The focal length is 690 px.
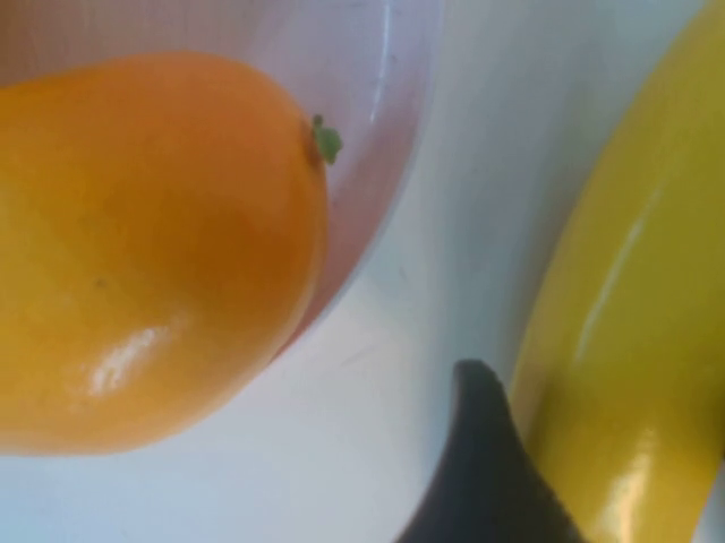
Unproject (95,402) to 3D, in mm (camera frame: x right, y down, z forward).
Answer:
(-41, 18, 107)

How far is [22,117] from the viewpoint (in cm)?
10.3

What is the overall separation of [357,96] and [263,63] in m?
0.024

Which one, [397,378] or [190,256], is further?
[397,378]

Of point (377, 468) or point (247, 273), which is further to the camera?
point (377, 468)

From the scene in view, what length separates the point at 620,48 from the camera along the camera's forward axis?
0.146 metres

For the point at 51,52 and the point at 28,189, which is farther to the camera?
the point at 51,52

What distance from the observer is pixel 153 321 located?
0.105 metres

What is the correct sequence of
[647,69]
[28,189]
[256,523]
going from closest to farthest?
[28,189] → [647,69] → [256,523]

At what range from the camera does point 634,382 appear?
119mm

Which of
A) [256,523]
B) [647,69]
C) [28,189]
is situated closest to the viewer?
[28,189]

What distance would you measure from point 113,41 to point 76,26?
10 millimetres

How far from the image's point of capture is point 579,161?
15.0 cm

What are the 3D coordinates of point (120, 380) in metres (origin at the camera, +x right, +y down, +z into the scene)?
(-0.037, 0.015, 0.106)

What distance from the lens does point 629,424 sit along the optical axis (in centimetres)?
12.0

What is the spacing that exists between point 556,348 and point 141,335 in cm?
7.0

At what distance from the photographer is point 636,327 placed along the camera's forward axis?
0.118 meters

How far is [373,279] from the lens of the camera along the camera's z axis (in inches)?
6.28

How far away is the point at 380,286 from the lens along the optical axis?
0.525 feet

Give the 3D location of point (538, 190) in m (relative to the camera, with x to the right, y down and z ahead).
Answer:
(0.039, -0.021, 0.153)

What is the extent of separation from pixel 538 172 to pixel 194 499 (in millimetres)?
119

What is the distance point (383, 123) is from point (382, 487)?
87mm

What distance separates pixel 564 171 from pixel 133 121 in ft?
0.299
